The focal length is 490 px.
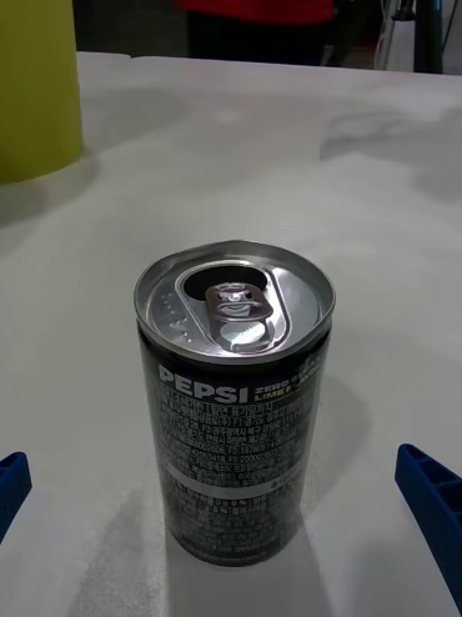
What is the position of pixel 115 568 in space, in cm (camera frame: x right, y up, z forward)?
(-4.2, -9.4, 17.2)

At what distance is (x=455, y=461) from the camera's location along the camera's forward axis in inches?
8.28

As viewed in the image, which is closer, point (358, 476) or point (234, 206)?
point (358, 476)

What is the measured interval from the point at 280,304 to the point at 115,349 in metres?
0.159

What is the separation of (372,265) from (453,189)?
161 millimetres

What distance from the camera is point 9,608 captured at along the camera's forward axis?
0.161 metres

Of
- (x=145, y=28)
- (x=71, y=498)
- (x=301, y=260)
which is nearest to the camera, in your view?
(x=301, y=260)

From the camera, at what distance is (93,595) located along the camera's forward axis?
6.49 inches

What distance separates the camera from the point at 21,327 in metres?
0.281

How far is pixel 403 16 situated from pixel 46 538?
1427 mm

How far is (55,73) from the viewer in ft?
1.393

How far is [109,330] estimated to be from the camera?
28.0 centimetres

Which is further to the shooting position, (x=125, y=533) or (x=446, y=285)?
(x=446, y=285)

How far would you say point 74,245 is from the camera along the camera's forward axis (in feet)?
1.167

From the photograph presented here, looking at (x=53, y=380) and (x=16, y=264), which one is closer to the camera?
(x=53, y=380)

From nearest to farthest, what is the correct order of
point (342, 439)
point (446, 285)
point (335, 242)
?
point (342, 439)
point (446, 285)
point (335, 242)

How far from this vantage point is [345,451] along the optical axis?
0.214 m

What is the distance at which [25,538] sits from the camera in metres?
0.181

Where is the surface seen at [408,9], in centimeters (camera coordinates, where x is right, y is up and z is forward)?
(43.4, 72.9, 122.3)

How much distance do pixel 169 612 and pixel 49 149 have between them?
411mm

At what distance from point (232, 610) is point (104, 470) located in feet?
0.254

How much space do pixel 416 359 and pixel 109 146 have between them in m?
0.399

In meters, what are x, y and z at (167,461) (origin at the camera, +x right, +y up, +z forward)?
(-0.019, -0.047, 0.149)
